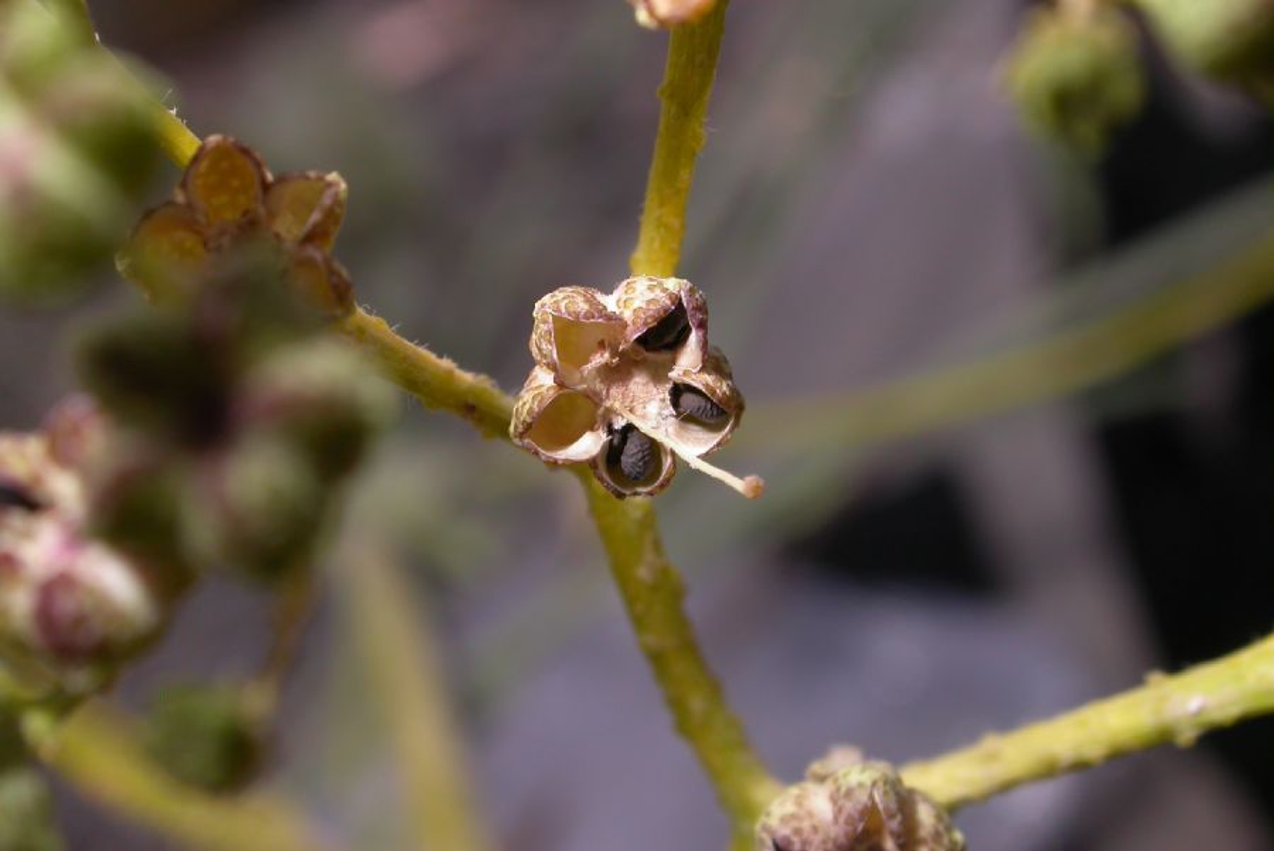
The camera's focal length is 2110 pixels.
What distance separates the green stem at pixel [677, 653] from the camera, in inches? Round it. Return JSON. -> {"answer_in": 3}
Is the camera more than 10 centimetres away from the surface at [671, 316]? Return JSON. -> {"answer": false}
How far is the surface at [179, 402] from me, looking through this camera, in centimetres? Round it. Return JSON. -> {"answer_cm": 6}
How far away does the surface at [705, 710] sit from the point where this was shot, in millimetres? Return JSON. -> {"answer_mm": 76}
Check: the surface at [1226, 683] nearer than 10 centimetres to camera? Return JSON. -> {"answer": true}
